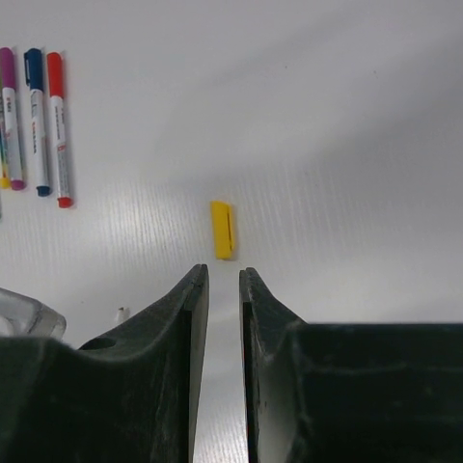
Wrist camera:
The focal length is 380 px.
(1) To check whether a tray fits between them, you run a ruler from the red cap at pixel (54, 60) toward the yellow cap at pixel (222, 211). Which way in the picture does it point, right or left?
a: right b: left
Solution: a
(2) Which way, left or right, should a helper shove the red cap at pixel (54, 60), as seen by the camera, so the gap between it and the gripper shrinks?
a: right b: left
Solution: a
